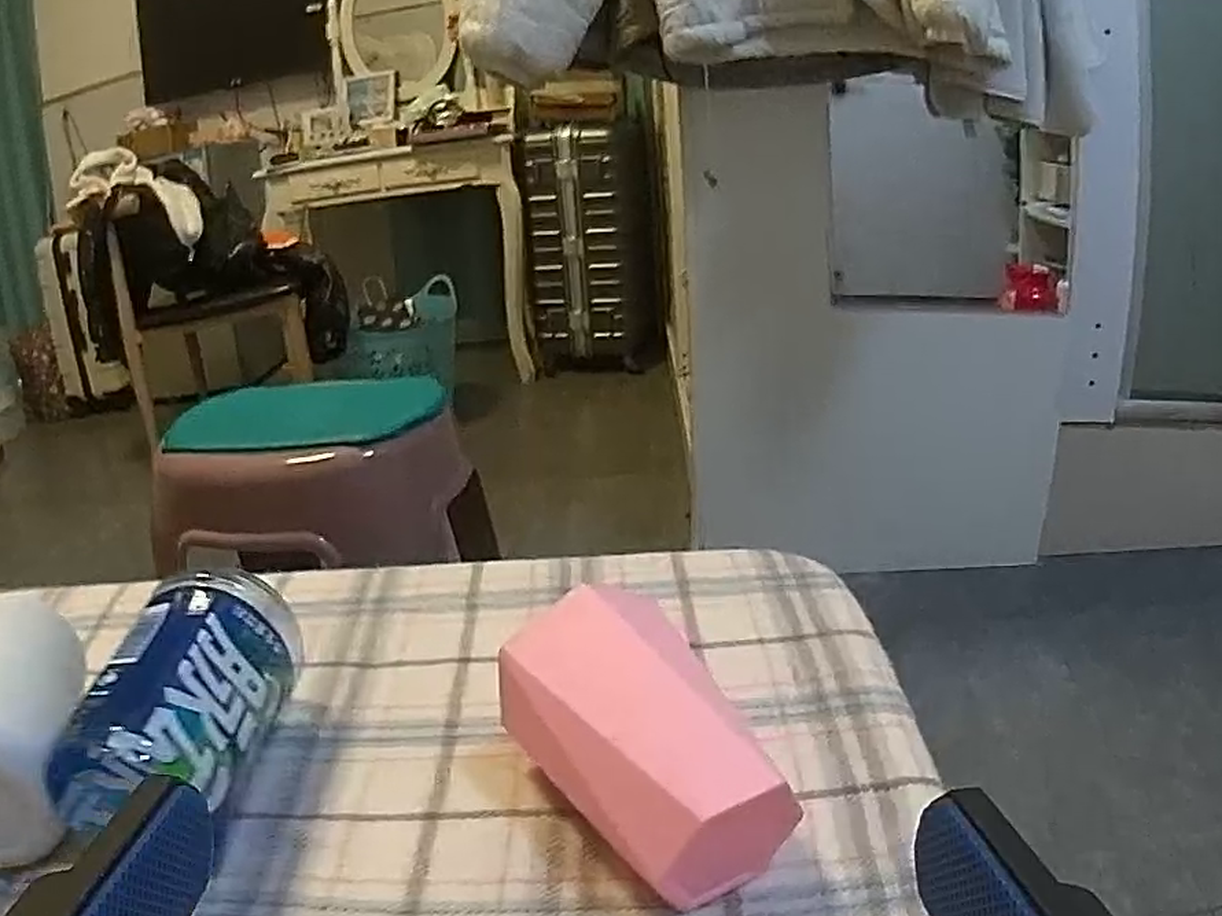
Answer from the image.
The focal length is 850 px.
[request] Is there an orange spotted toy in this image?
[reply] No.
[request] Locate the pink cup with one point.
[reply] (646, 747)
